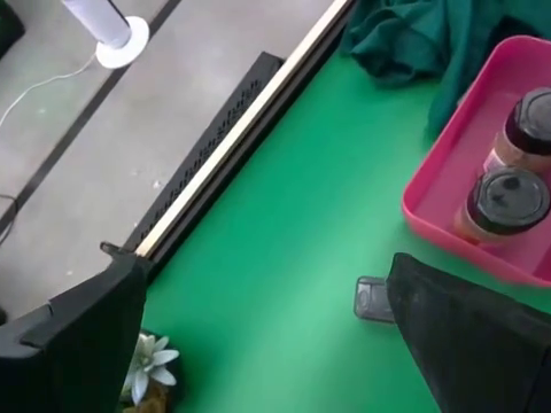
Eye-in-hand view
lateral move to align with the pink tray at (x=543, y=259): Right by 253 mm
the small spice container at (x=507, y=205) lateral offset from the fingertips: Right by 172 mm
